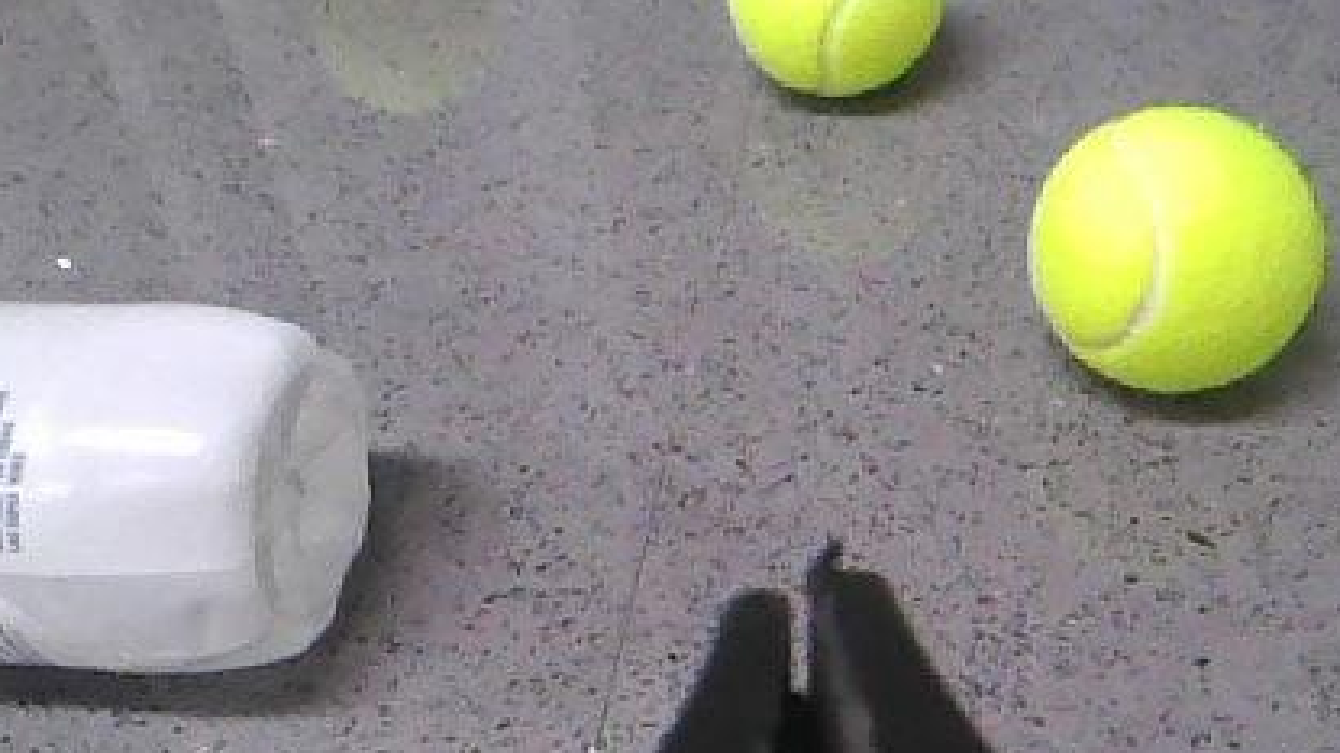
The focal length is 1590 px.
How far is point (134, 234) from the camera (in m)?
0.472
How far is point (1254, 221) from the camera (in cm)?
34.9
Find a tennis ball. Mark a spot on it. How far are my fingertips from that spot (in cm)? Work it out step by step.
Where the fingertips would meet: at (821, 703), depth ≈ 11.7 cm
Tennis ball: at (1173, 237), depth ≈ 34.7 cm
Forward = object depth - fingertip depth = 34.7 - 11.7 = 23.0 cm
Right of the fingertips ≈ 8.3 cm
Down from the fingertips ≈ -3.8 cm
Straight-line distance = √(forward² + right² + down²) = √(23.0² + 8.3² + (-3.8)²) = 24.7 cm
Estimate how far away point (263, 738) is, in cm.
32.1
